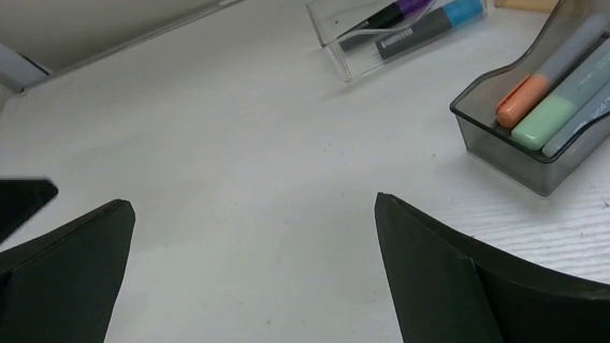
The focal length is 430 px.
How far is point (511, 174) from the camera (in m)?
0.326
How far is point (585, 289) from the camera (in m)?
0.067
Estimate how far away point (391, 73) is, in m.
0.437
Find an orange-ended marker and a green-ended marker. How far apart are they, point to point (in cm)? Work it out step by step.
Orange-ended marker: pixel (532, 89), depth ≈ 33.0 cm
Green-ended marker: pixel (590, 77), depth ≈ 31.7 cm
Difference in the image plane ≈ 3.7 cm
Depth difference = 33.0 - 31.7 = 1.3 cm
Straight-line distance = sqrt(difference in the image plane^2 + depth difference^2) = sqrt(3.7^2 + 1.3^2) = 3.9 cm
